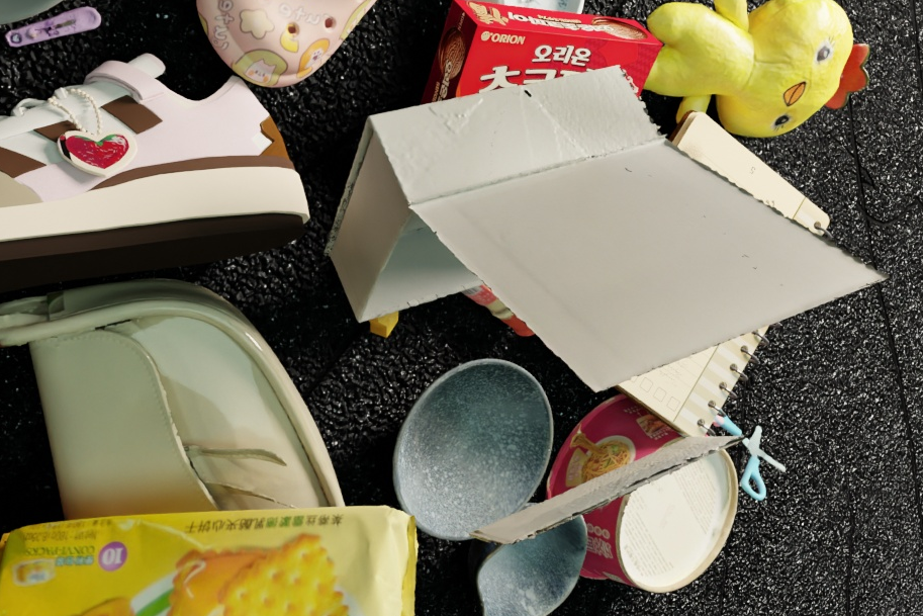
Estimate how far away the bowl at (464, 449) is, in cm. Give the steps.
Endpoints: (471, 361), (471, 538)
True size: about 13.3 cm
Size in pixels = 538 - 361 = 177 px
Focal length: about 930 px
Depth = focal length * true size / size in pixels = 930 * 13.3 / 177 = 69.9 cm
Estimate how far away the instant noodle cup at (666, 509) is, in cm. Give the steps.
Endpoints: (556, 456), (722, 547)
True size: about 16.5 cm
Size in pixels = sqrt((722 - 556)^2 + (547 - 456)^2) = 189 px
Depth = focal length * true size / size in pixels = 930 * 16.5 / 189 = 81.2 cm
